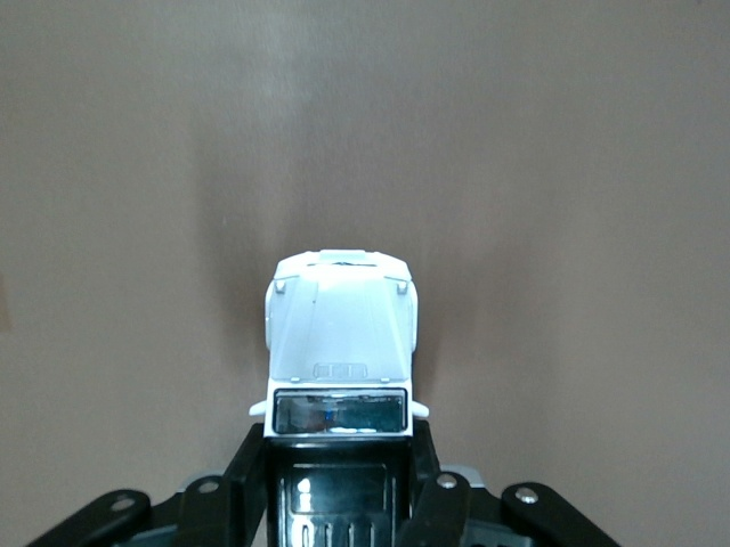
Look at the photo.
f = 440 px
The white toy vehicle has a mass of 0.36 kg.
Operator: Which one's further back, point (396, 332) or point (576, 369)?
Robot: Point (576, 369), it's more distant.
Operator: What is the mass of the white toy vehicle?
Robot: 0.36 kg
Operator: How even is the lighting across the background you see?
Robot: It is uneven, with a bright patch near the top and soft shadows around the middle.
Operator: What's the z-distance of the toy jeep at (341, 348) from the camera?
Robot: Estimated at 136 mm.
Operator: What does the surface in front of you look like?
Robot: It is a plain, smooth, greyish-brown surface.
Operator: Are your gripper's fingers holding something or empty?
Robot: Holding something
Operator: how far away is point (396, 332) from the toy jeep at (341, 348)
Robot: Best guess: 18 mm.
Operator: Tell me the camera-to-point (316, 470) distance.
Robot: 132 mm, roughly.
